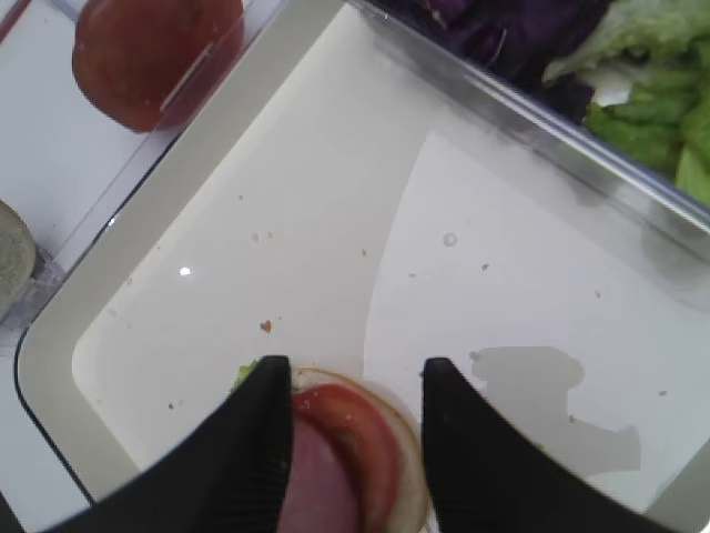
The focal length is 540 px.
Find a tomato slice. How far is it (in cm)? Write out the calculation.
Location: (358, 432)
Edge pixels: (322, 385), (392, 505)
Apparent size = sqrt((392 - 322)**2 + (505 - 385)**2) = 139 px
Actual size ~ 4.9 cm
Depth = focal length * actual size / apparent size = 540 * 4.9 / 139 = 19.0 cm
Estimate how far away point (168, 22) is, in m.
0.251
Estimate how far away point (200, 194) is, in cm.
27.2
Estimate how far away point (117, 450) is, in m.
0.255
